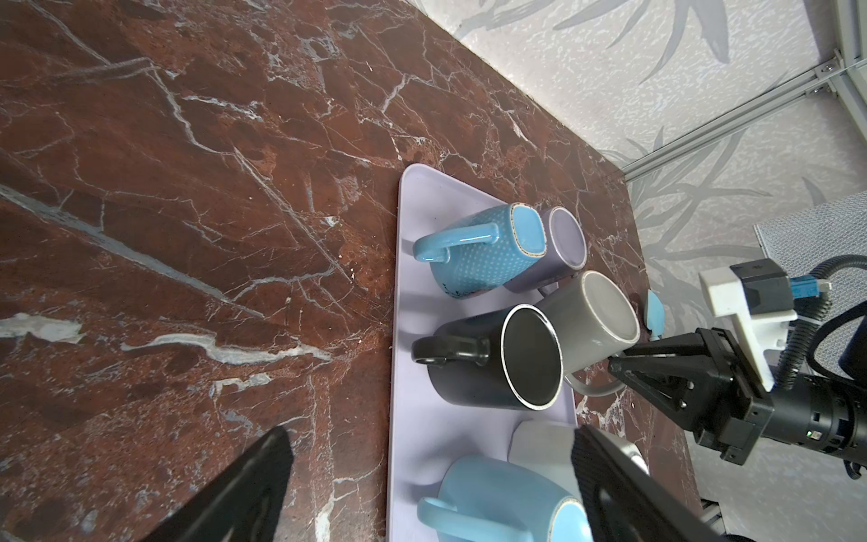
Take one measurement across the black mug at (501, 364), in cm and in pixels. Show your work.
True span: about 12.0 cm
Endpoints: (432, 381), (560, 350)
Span in the image = sqrt((560 - 432)^2 + (381 - 350)^2) = 132 px
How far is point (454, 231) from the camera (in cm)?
27.4
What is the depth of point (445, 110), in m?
0.429
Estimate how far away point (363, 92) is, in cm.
35.0
